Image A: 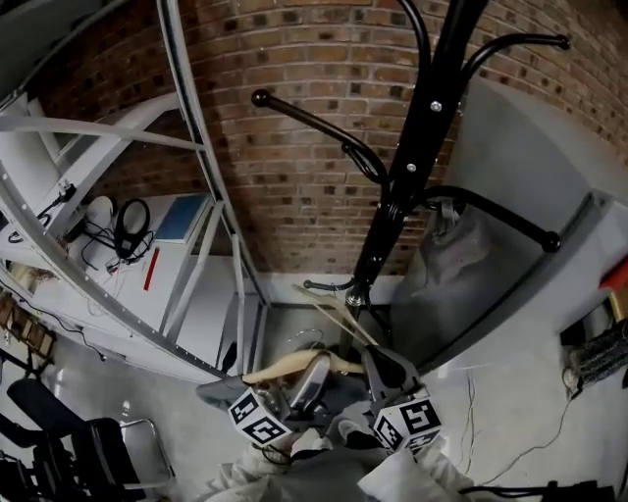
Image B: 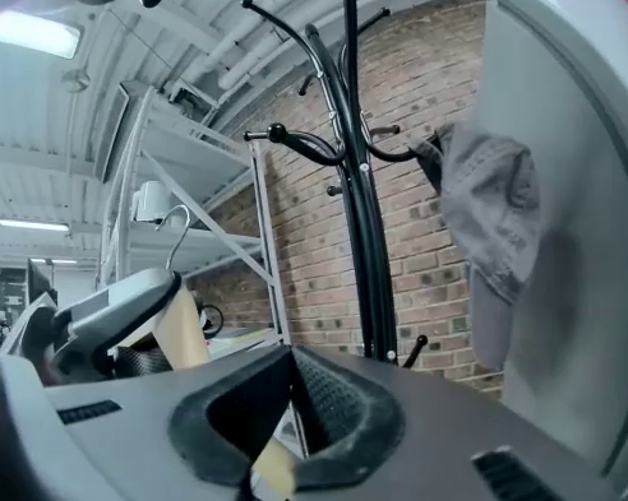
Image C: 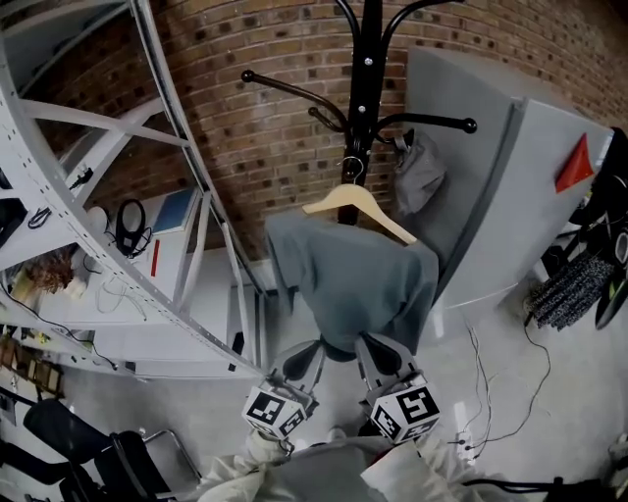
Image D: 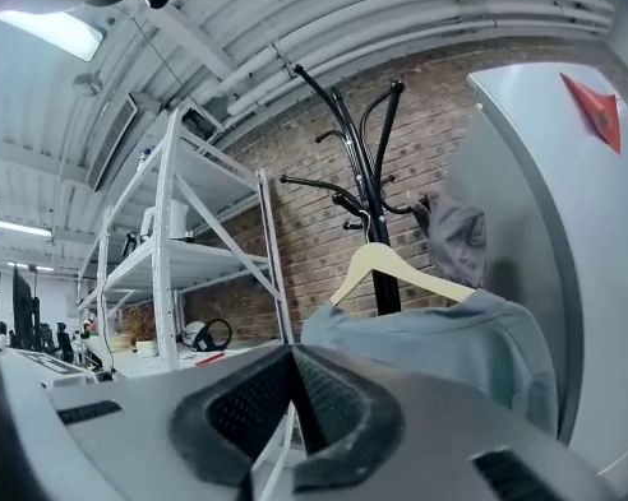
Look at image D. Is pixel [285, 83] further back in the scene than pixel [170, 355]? yes
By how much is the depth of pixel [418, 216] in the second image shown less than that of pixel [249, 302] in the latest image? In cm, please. 46.7 cm
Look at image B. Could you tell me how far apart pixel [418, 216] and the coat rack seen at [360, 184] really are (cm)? 52.4 cm
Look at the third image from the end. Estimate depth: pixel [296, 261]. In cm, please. 91.2 cm
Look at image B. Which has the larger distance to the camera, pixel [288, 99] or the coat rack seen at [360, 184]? pixel [288, 99]
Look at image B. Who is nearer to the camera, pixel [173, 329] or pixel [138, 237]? pixel [173, 329]
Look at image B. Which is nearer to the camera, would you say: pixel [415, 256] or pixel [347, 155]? pixel [347, 155]
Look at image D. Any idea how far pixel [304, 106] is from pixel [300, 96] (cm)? 12.3 cm
